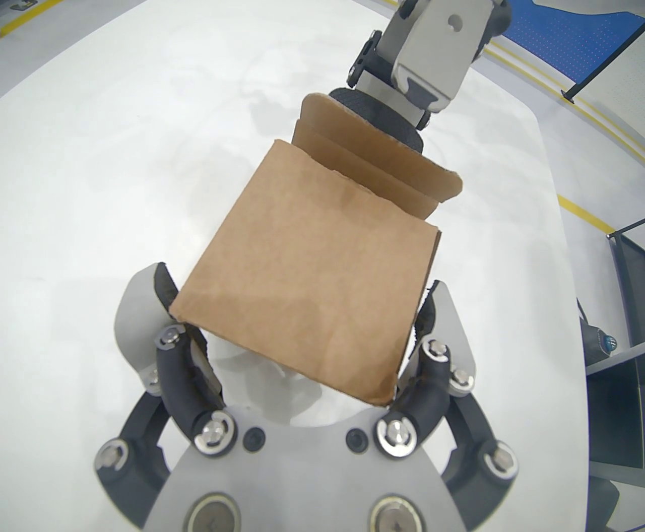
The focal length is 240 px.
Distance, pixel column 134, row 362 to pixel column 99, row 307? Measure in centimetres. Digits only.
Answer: 8.2
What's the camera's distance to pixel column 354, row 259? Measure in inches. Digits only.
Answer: 4.0
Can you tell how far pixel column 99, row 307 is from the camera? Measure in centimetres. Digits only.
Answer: 13.3
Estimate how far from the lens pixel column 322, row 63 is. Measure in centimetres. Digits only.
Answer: 27.9
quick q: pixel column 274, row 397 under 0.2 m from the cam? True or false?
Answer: true
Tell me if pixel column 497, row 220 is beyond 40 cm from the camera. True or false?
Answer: false
